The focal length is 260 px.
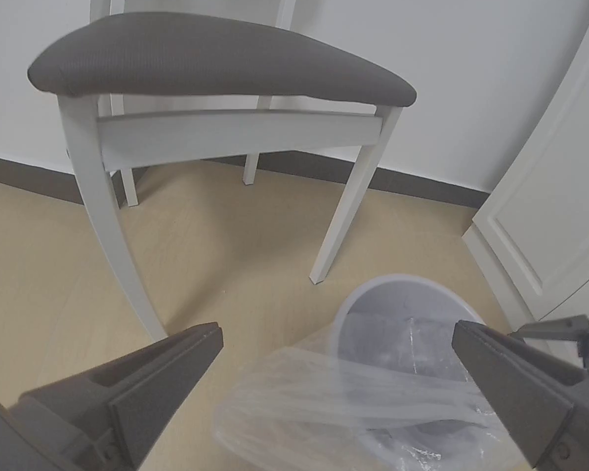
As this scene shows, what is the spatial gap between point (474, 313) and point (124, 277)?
0.43 meters

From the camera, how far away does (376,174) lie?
0.84 m

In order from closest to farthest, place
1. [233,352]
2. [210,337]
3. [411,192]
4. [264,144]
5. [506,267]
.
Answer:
[210,337] → [264,144] → [233,352] → [506,267] → [411,192]

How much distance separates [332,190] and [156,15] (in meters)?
0.68

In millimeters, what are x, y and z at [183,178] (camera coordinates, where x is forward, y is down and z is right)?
(713, -159, -329)

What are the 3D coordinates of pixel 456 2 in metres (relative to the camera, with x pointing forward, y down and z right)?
(0.417, -0.618, 0.417)

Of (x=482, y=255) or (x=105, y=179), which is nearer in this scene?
(x=105, y=179)

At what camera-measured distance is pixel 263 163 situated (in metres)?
0.80

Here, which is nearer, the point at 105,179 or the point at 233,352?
the point at 105,179

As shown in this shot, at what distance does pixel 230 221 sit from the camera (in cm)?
64.3

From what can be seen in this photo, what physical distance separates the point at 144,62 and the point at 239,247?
49.4cm

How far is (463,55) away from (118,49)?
83.2cm

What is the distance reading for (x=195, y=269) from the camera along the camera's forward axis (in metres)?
0.53

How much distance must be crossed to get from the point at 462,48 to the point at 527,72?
0.30m

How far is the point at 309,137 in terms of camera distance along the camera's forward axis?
26.0 cm

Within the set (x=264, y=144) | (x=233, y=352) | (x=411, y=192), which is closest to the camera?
(x=264, y=144)

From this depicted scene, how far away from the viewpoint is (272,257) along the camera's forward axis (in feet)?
1.95

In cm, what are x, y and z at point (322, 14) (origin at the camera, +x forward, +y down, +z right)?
(48.6, -54.4, 5.3)

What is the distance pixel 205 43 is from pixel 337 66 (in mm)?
120

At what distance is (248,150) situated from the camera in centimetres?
23.0

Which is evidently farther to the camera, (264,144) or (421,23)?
(421,23)

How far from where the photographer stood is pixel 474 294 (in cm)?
62.4

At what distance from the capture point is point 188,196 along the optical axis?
0.67m
